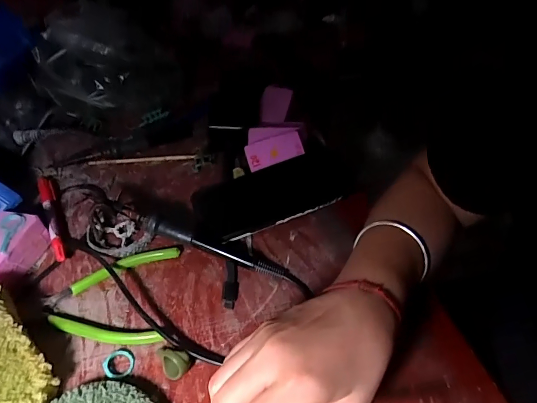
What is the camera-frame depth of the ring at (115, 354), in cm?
29.9
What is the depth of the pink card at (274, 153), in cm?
45.5
